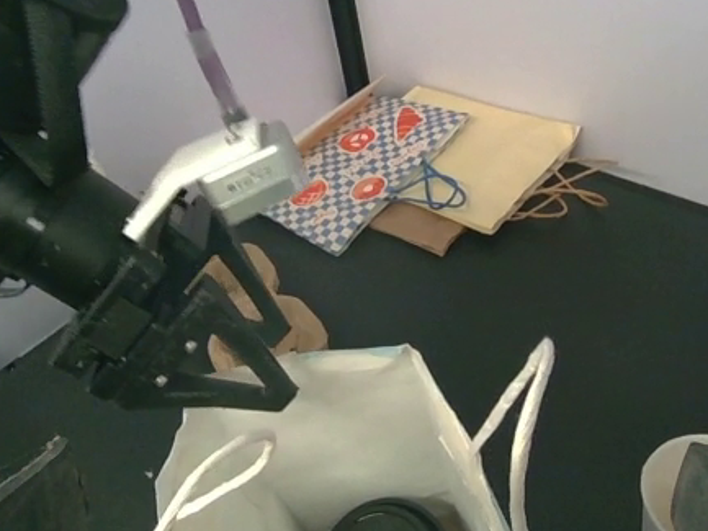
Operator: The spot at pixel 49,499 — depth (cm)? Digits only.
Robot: 8.6
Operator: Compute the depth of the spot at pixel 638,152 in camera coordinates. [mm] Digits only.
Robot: 768
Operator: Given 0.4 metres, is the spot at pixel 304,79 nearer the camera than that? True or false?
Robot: false
